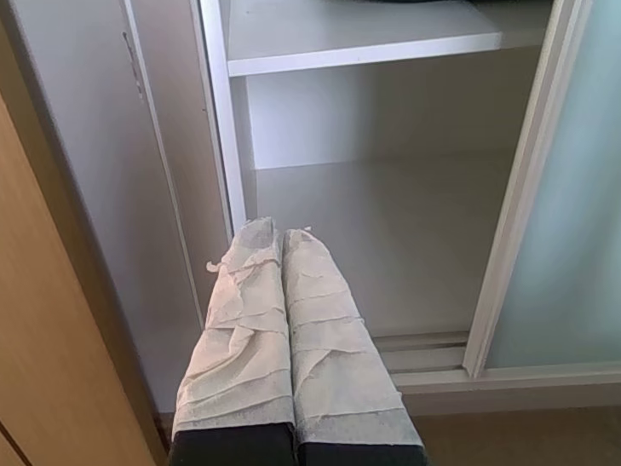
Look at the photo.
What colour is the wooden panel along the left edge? The wooden panel is a warm orange-brown.
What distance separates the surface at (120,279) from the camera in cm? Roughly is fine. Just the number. 63
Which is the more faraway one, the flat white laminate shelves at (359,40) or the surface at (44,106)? flat white laminate shelves at (359,40)
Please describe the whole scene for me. The gripper's two fingers, wrapped in pale, wrinkled tape, point towards an open white cabinet with shelves. A pale blue-green frosted panel in a white frame is on the right, and an orange-brown wooden panel is on the left. A dark item is just visible on the upper shelf, while the lower space looks empty.
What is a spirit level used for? A spirit level is used to check whether a surface is perfectly horizontal or vertical.
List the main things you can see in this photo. Tape-wrapped gripper fingers, white shelves, a frosted sliding panel, a wooden panel, the floor
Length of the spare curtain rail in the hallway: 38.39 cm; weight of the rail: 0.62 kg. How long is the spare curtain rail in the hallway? 38.39 cm
